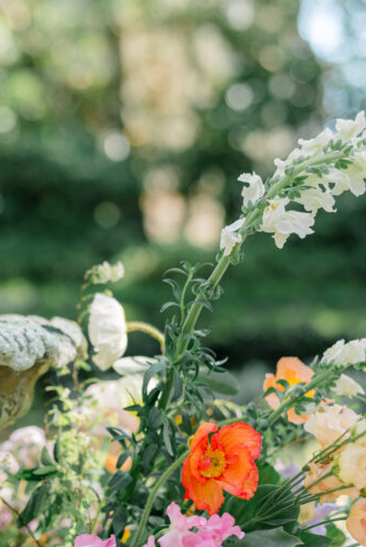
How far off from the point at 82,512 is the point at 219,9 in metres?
10.6

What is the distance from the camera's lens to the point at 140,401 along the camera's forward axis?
150cm

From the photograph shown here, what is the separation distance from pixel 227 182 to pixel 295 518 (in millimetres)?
9671

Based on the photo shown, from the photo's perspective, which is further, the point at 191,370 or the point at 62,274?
the point at 62,274

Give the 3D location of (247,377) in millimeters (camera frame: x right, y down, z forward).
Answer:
(417, 678, 6231)

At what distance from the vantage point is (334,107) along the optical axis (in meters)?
11.2

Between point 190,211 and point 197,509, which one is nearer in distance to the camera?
point 197,509

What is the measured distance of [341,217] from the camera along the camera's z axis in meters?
10.2

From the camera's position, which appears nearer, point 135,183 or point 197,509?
point 197,509

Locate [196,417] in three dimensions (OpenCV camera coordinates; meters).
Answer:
(0.02, 0.19, 1.28)

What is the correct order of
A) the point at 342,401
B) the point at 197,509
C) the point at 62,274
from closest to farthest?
the point at 197,509 → the point at 342,401 → the point at 62,274

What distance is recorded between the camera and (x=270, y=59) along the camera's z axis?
11.1 metres

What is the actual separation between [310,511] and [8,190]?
9371 millimetres

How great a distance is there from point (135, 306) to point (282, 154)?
3.53m

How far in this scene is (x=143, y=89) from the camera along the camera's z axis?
11.3 metres

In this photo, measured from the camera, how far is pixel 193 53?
11.5 meters

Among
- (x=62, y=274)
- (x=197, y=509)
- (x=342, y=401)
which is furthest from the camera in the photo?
(x=62, y=274)

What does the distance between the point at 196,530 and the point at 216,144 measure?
9.71 metres

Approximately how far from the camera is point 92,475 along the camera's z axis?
55.2 inches

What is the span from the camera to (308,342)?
7.81m

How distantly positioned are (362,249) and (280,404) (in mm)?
9274

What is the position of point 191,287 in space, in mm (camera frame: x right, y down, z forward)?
(10, 17, 1201)

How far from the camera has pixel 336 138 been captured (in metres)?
1.15
